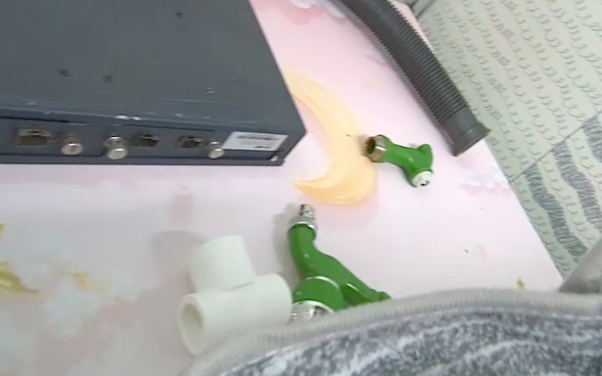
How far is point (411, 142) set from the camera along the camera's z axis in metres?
0.614

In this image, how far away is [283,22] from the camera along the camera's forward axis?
59.1cm

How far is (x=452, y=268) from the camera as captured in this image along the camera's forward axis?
0.527m

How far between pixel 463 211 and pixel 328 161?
200 mm

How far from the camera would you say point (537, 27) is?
0.745m

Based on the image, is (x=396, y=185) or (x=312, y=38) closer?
(x=396, y=185)

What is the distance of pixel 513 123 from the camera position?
78.8cm

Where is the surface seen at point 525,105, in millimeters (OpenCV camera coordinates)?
(358, -123, 768)

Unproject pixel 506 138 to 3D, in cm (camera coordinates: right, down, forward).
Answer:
(33.9, -7.6, 79.9)

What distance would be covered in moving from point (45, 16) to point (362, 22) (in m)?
0.446

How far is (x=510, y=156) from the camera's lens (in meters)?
0.794

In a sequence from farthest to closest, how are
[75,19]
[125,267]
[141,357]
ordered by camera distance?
[75,19] → [125,267] → [141,357]

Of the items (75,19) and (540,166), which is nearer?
(75,19)

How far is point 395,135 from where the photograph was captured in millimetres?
602

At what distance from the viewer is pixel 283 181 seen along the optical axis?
456 mm

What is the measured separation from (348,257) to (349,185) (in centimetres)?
7.9

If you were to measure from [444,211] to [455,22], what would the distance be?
0.427 meters

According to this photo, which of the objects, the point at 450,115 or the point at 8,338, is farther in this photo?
the point at 450,115

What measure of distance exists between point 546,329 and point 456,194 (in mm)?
503

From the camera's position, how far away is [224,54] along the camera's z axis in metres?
0.428

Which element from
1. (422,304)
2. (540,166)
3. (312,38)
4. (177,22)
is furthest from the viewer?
(540,166)

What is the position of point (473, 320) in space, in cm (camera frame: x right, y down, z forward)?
(4.3, 3.1, 12.3)

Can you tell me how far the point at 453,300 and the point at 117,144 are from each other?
0.898 feet
